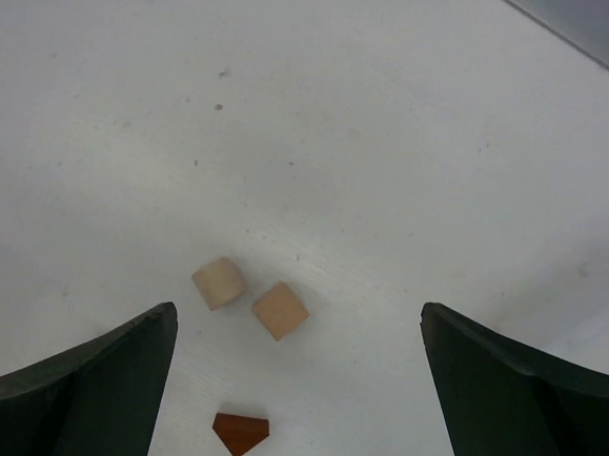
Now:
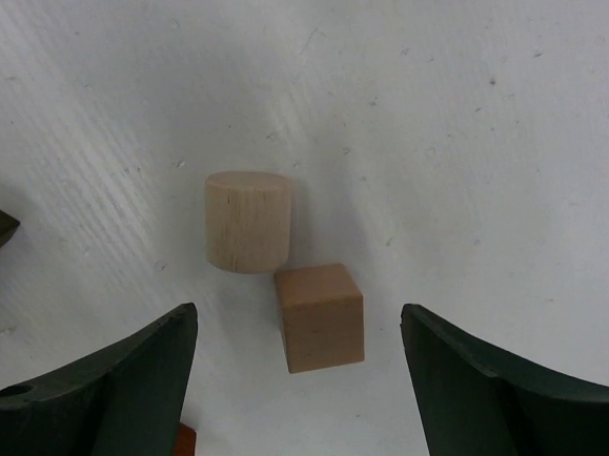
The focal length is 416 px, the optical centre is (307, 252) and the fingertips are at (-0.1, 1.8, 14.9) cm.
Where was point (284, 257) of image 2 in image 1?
[241, 288]
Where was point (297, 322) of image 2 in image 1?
[263, 311]
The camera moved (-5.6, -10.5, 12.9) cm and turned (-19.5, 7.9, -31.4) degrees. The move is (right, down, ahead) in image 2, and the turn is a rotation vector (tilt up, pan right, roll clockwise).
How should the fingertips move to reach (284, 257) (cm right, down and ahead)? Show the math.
Match in image 1: (241, 288)
Lens distortion: small
With the camera's turn undone = (241, 288) rotated by (19.5, -7.9, 31.4) degrees = (209, 90)
Parallax in y = 90 - 257 = -167 px
Pixels from centre = 90 - 252 = -162 px
Depth = (focal length · move down - pixels from centre · move ahead) / parallax = (416 · (-10.5) - (-162) · 12.9) / (-167) = (-4368 - (-2089.8)) / (-167) = -2278.2 / (-167) = 13.6 cm
Right of the camera = (x - centre x) · depth / focal length = (284 - 307) · 13.6 / 416 = -0.8 cm
Down from the camera = (y - centre y) · depth / focal length = (257 - 252) · 13.6 / 416 = 0.2 cm
From the fingertips = (right, down, depth) - fingertips = (-0.8, 0.2, 13.6) - (-0.1, 1.8, 14.9) = (-0.7, -1.6, -1.3) cm
Between the fingers? no
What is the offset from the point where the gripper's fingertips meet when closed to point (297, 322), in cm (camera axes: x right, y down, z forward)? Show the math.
Match in image 1: (263, 311)
Lens distortion: small
With the camera's turn undone = (263, 311) rotated by (19.5, -7.9, 31.4) degrees = (218, 125)
Parallax in y = 125 - 322 = -197 px
Pixels from centre = 125 - 252 = -127 px
Depth = (focal length · move down - pixels from centre · move ahead) / parallax = (416 · (-10.5) - (-127) · 12.9) / (-197) = (-4368 - (-1638.3)) / (-197) = -2729.7 / (-197) = 13.9 cm
Right of the camera = (x - centre x) · depth / focal length = (297 - 307) · 13.9 / 416 = -0.3 cm
Down from the camera = (y - centre y) · depth / focal length = (322 - 252) · 13.9 / 416 = 2.3 cm
From the fingertips = (right, down, depth) - fingertips = (-0.3, 2.3, 13.9) - (-0.1, 1.8, 14.9) = (-0.2, 0.5, -1.0) cm
Between the fingers? yes
